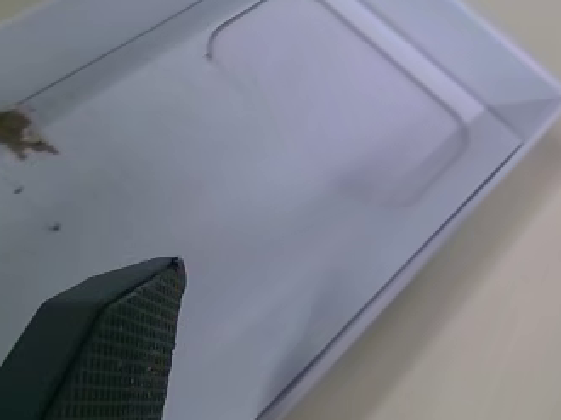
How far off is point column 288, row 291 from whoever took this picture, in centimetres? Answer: 16.0 centimetres.
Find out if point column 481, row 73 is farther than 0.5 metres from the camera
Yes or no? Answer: No.
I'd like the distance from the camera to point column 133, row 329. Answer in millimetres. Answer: Roughly 83 millimetres.
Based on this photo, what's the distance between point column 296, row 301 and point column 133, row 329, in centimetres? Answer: It comes to 7.9 centimetres.
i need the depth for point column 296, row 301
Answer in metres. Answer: It's 0.159 metres away.
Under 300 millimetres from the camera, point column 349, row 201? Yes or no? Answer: Yes.
